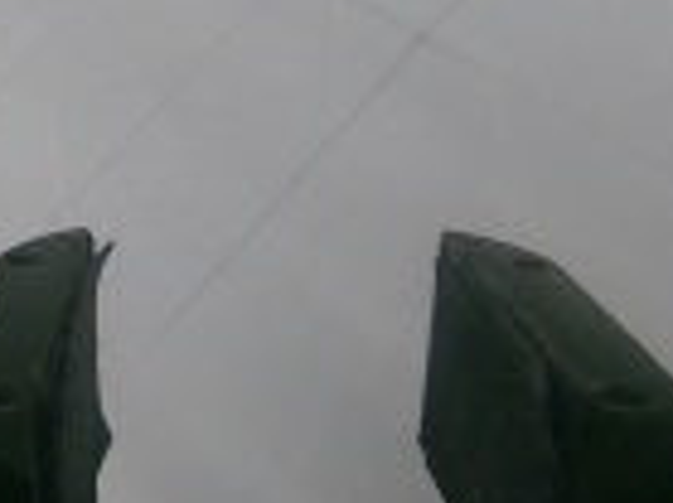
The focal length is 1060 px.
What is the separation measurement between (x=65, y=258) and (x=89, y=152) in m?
0.10

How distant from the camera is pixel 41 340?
3.21 inches

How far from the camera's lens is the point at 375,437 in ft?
0.53

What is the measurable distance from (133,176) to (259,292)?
0.03m

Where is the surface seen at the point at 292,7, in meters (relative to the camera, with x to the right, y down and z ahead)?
(-0.009, -0.046, 0.201)

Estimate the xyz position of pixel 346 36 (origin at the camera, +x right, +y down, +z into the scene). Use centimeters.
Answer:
(0.1, -3.9, 19.7)

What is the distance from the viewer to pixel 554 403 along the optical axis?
0.08 m

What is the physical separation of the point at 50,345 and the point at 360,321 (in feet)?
0.31

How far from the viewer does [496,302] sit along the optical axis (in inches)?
3.67

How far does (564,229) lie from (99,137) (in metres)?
0.08

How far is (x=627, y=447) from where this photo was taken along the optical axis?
77 millimetres

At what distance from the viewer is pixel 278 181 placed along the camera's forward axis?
0.18 metres

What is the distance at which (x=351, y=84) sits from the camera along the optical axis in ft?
0.63

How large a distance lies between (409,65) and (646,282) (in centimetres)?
5.6

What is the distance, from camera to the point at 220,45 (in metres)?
0.20

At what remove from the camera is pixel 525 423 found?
0.09 meters

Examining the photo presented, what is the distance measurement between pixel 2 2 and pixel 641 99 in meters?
0.12

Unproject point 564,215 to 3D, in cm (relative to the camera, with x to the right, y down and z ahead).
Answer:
(3.6, -0.6, 17.7)
